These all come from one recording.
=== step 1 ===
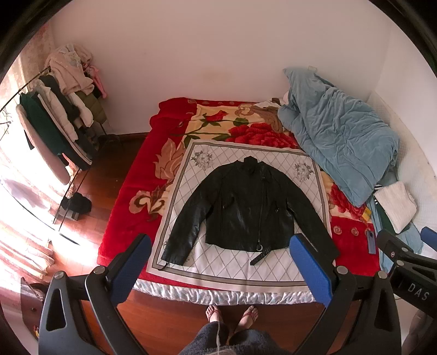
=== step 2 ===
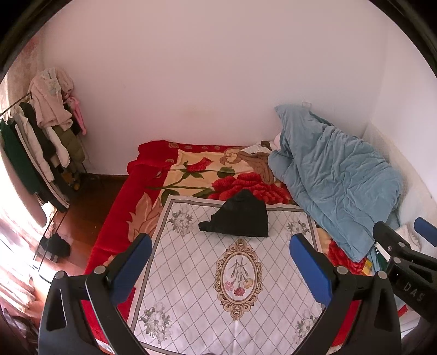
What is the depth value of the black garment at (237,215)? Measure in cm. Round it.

Its depth is about 84 centimeters.

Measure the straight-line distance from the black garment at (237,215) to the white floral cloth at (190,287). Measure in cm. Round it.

42 centimeters or so.

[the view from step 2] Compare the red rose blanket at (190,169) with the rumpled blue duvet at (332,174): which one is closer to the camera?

It's the rumpled blue duvet.

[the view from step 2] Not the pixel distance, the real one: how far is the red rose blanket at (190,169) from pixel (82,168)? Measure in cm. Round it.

Around 152 centimeters, point to point.

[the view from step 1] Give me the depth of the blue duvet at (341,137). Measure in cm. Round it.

Estimated at 86 centimeters.

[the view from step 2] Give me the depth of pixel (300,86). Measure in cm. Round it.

Maybe 97 centimeters.

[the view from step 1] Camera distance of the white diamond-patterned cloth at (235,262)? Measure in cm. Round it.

64 centimeters.

